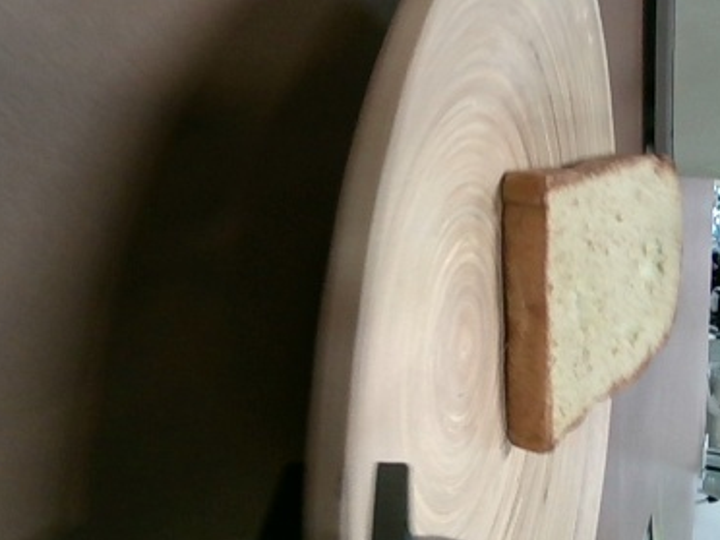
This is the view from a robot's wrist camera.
The point at 496,515 has a depth from the camera of 29.0 cm.
Looking through the camera, the point at 390,386 is about 21.5 cm away.
Seen from the camera, the point at 577,4 lies at a depth of 28.5 cm.
Measured from the camera, the point at 322,231 is 21.1 cm away.
The camera is separated from the point at 256,459 by 19.4 cm.
